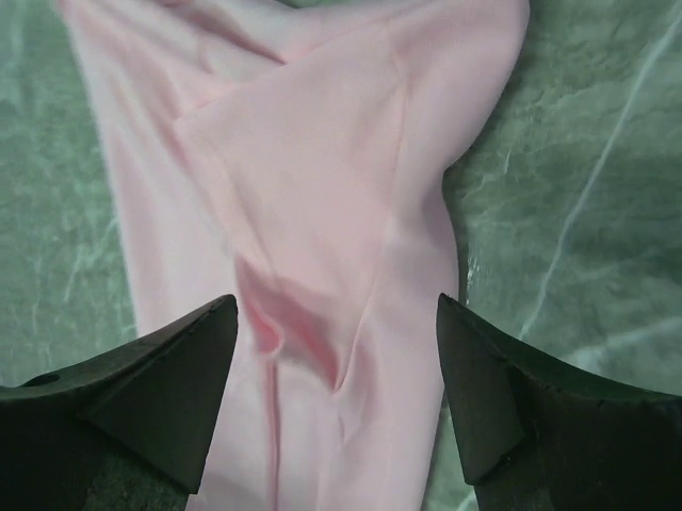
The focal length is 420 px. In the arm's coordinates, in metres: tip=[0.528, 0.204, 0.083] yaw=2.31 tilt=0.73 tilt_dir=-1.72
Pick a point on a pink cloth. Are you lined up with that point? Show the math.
Pink cloth: at (280, 141)
Spot straight below the gripper: (407, 252)
Gap right in the picture ~ -0.072 m
Gap up in the picture ~ 0.050 m
Picture right, in the arm's axes = (cos(yaw), sin(yaw)) = (cos(2.31), sin(2.31)) = (-0.674, 0.739)
Picture up, in the arm's axes = (-sin(yaw), cos(yaw)) = (-0.739, -0.674)
Move = gap right * picture right + gap up * picture up = -0.072 * (-0.674, 0.739) + 0.050 * (-0.739, -0.674) = (0.012, -0.087) m
Target = tip + move = (0.528, 0.204) + (0.012, -0.087) = (0.540, 0.117) m
Length of the move = sqrt(0.012**2 + (-0.087)**2) = 0.088 m
Lined up (within 0.02 m)? 0.088 >= 0.02, so no
